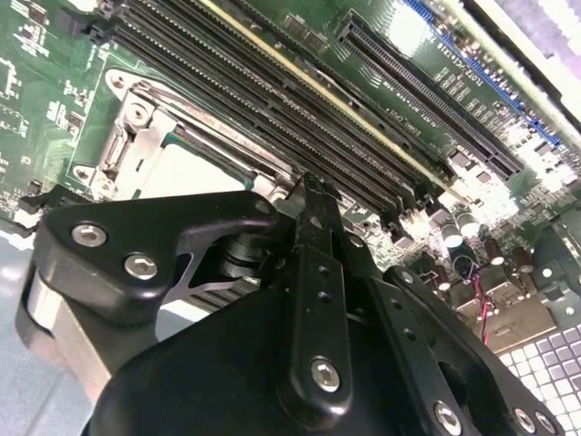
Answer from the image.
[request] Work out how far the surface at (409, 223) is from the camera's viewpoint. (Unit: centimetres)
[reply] 15.5
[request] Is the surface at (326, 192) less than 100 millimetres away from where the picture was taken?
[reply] No
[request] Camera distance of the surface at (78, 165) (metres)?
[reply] 0.169
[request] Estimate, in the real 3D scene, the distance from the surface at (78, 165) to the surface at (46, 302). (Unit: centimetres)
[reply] 11.9
